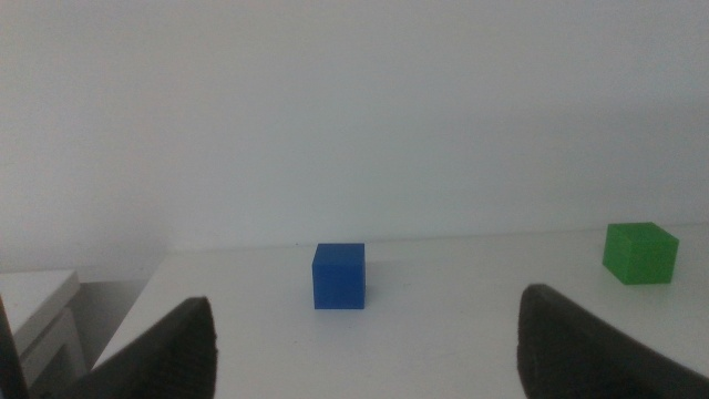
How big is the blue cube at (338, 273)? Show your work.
Real span ≈ 6.7 cm
Opposite edges: (338, 244), (338, 308)
Span in the image = 308 - 244 = 64 px
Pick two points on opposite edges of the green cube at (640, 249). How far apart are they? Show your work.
Real span ≈ 6.8 cm
Opposite edges: (640, 223), (640, 283)
Span in the image = 283 - 223 = 60 px
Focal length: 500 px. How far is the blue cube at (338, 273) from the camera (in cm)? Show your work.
Depth = focal length * real span / span in the image = 500 * 6.7 / 64 = 52.3 cm
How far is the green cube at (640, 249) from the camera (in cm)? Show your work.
Depth = focal length * real span / span in the image = 500 * 6.8 / 60 = 56.7 cm
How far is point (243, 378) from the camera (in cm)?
42.6
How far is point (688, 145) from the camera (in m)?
0.644
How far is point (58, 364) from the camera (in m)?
0.585
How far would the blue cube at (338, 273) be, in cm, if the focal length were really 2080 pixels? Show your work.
Depth = focal length * real span / span in the image = 2080 * 6.7 / 64 = 217.8 cm
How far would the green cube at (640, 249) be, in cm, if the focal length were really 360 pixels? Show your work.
Depth = focal length * real span / span in the image = 360 * 6.8 / 60 = 40.8 cm
